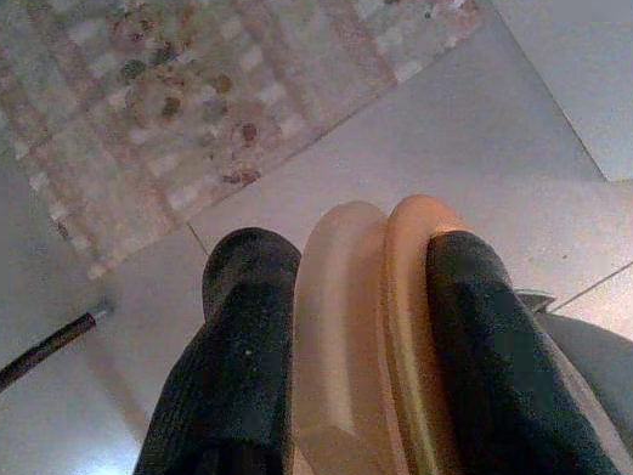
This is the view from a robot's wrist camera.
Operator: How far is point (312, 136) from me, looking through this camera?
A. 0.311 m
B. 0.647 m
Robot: B. 0.647 m
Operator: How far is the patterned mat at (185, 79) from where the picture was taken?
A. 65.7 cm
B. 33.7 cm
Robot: A. 65.7 cm
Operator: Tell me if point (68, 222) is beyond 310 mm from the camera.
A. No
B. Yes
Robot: B. Yes
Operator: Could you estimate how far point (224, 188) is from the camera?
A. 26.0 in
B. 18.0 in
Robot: A. 26.0 in
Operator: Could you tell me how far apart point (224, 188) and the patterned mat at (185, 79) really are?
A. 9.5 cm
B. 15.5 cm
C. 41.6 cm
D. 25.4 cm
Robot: B. 15.5 cm
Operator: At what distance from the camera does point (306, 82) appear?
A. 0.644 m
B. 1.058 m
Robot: A. 0.644 m
